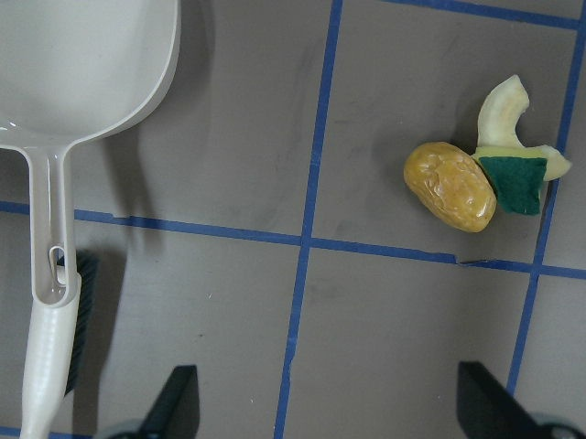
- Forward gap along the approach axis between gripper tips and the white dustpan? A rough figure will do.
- 25 centimetres
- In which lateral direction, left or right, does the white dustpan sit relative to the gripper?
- left
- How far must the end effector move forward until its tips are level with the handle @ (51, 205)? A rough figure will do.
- 18 centimetres
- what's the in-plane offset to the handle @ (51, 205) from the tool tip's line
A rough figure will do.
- 21 centimetres left; 5 centimetres up
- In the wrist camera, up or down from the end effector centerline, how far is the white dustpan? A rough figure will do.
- 18 centimetres up
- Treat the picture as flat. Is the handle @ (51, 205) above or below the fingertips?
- above
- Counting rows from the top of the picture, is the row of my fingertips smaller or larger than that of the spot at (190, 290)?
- larger
